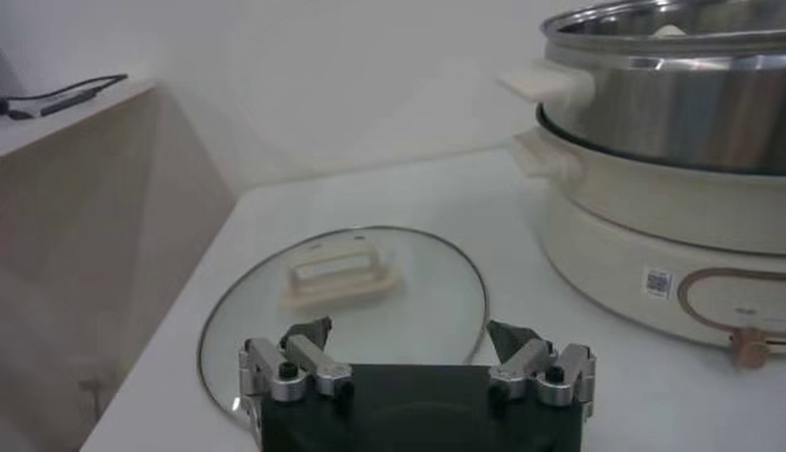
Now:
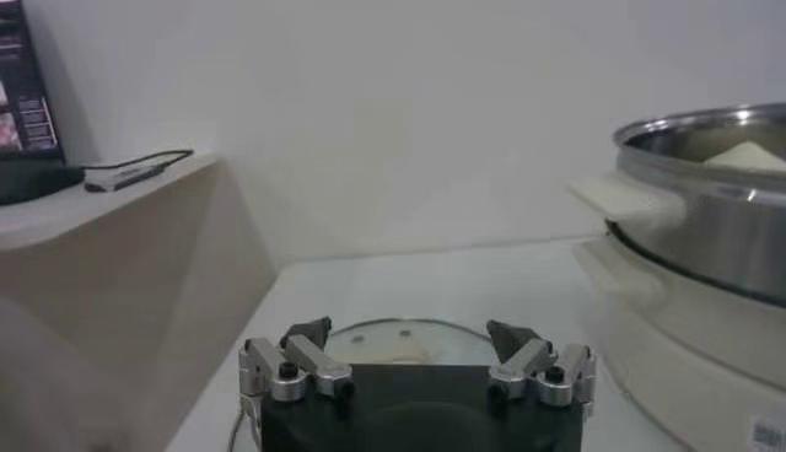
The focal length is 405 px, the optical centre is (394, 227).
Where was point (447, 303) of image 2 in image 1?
[401, 212]
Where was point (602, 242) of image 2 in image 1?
[531, 132]
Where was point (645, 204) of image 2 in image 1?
[560, 84]
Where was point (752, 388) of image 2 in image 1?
[648, 245]
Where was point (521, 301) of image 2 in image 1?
[470, 204]
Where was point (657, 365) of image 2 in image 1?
[578, 239]
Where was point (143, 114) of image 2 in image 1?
[63, 37]
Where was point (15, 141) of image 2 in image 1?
out of view
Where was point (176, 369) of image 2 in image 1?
[149, 303]
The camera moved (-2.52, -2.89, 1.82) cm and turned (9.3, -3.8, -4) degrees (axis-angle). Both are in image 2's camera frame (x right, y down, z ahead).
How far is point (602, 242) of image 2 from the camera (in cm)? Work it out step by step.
In image 1: (531, 132)
Lens distortion: small
Corrected for the turn = (531, 132) rotated by (-9.3, 3.8, 4) degrees = (562, 208)
Parallax in x = 562 - 602 = -40 px
Pixels from centre = 562 - 394 = 168 px
Depth = (focal length * move right - pixels from centre * move ahead) / parallax = (405 * (-2.52) - 168 * 1.82) / (-40) = (-1020.6 - 305.76) / (-40) = -1326.36 / (-40) = 33.2 cm
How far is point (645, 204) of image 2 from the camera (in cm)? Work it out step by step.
In image 1: (560, 84)
Lens distortion: small
Corrected for the turn = (560, 84) rotated by (-9.3, 3.8, 4) degrees = (592, 164)
Parallax in x = 592 - 645 = -53 px
Pixels from centre = 592 - 394 = 198 px
Depth = (focal length * move right - pixels from centre * move ahead) / parallax = (405 * (-2.52) - 198 * 1.82) / (-53) = (-1020.6 - 360.36) / (-53) = -1380.96 / (-53) = 26.1 cm
